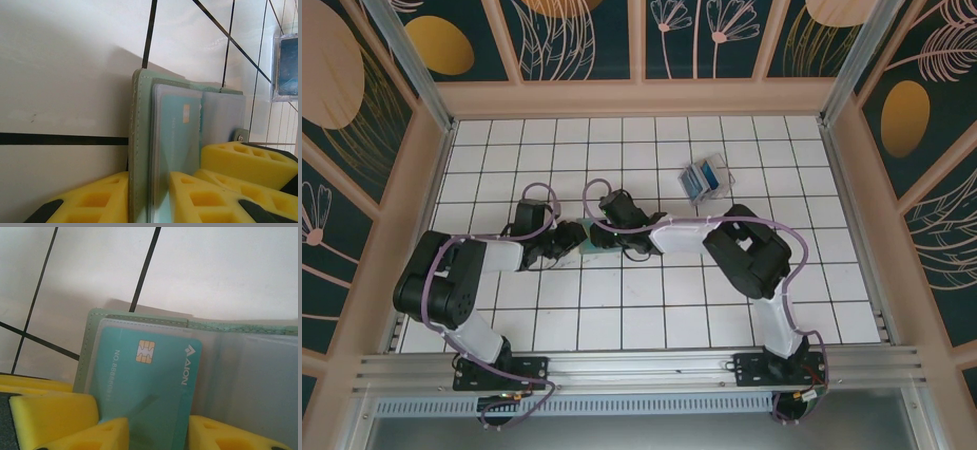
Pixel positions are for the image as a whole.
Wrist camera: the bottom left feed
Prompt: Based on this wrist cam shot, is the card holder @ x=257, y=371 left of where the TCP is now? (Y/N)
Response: N

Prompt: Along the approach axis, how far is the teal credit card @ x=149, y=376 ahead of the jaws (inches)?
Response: 0.6 in

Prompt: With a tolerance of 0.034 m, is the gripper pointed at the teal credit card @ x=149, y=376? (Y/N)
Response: Y

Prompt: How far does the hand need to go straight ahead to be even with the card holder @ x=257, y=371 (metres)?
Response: 0.009 m

